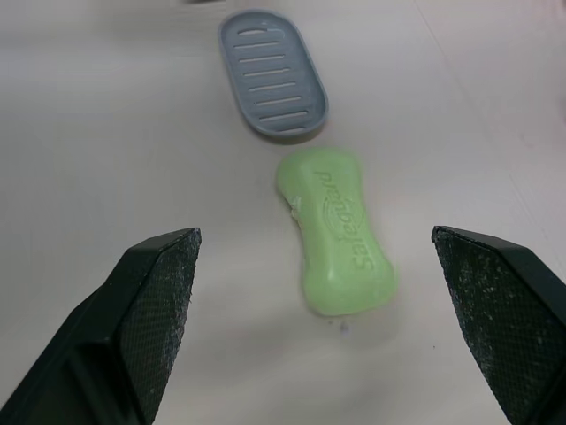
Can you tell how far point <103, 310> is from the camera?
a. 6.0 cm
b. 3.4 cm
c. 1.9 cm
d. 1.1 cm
a
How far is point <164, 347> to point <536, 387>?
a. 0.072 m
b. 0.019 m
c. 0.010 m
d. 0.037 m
a
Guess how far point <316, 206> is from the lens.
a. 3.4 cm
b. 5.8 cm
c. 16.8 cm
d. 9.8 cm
c
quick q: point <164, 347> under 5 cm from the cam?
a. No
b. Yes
a
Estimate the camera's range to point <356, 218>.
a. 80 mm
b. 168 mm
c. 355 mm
b
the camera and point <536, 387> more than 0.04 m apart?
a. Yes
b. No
a
